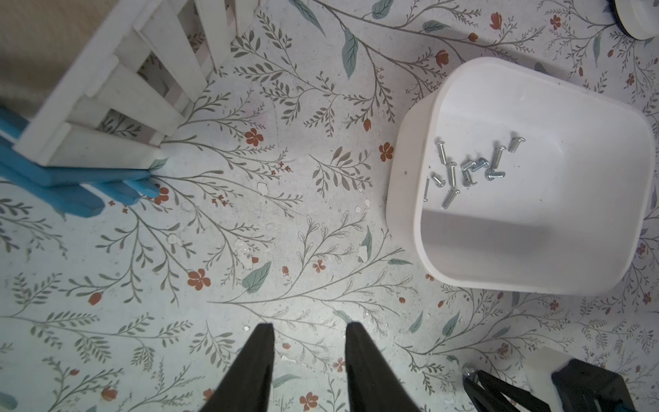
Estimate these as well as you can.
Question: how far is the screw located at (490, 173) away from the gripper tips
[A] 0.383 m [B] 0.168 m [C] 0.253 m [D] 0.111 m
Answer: C

